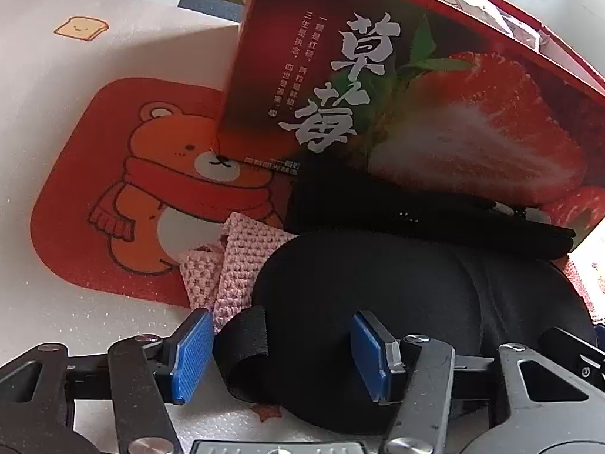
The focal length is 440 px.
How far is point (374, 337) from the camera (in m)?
0.12
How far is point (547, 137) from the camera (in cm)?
23.3
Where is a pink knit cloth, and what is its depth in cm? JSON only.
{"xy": [218, 273], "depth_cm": 18.4}
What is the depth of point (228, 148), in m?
0.25
